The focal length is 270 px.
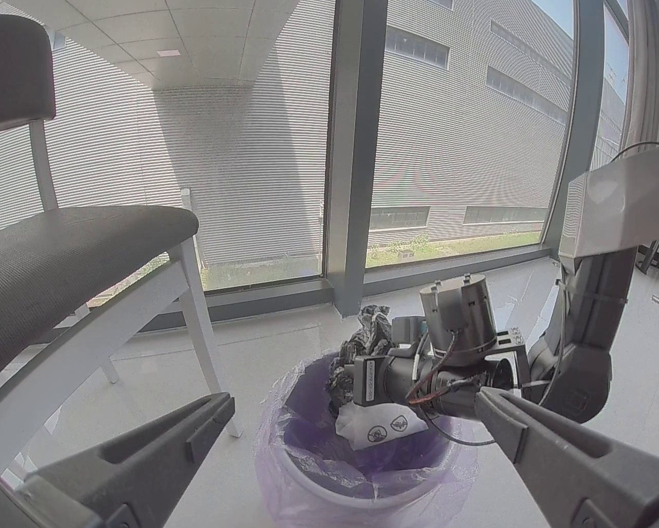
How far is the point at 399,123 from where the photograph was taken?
0.785 m

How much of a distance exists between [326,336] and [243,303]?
264mm

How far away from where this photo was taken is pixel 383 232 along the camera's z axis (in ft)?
3.084

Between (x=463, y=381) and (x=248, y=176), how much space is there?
70.4cm

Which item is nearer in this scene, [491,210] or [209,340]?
[209,340]

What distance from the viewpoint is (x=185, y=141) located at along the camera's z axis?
61.1cm

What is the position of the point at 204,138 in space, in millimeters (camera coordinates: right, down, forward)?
(-328, -325, 625)

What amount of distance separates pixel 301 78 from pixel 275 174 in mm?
278

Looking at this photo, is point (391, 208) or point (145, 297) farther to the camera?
point (391, 208)

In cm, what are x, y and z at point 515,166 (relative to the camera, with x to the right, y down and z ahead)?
(88.5, -47.0, 105.6)

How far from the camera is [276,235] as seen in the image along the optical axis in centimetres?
81.0

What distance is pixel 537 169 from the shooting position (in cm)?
112.7

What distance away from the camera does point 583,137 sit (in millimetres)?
1032

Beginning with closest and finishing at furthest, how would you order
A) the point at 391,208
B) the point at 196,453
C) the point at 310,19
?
the point at 196,453, the point at 310,19, the point at 391,208

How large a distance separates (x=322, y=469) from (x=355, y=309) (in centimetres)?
62.0

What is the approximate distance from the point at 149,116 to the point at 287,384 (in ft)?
2.284

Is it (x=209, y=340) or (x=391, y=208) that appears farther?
(x=391, y=208)

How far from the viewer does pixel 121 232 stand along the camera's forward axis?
8.17 inches

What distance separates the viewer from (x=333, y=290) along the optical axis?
0.854m

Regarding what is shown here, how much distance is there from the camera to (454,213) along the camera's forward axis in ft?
3.379

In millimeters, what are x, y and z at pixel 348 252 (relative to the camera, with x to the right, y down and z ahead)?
(54, -30, 736)

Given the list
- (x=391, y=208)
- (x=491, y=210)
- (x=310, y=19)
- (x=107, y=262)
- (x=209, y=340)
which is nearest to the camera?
(x=107, y=262)

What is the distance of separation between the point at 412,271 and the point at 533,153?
93.4 cm
